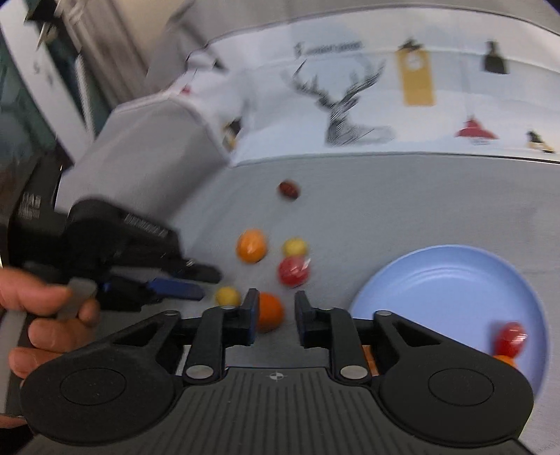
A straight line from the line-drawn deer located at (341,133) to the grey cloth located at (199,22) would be 400 millimeters long.
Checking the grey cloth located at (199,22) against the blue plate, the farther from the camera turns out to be the grey cloth.
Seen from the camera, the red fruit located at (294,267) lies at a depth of 264 millimeters.
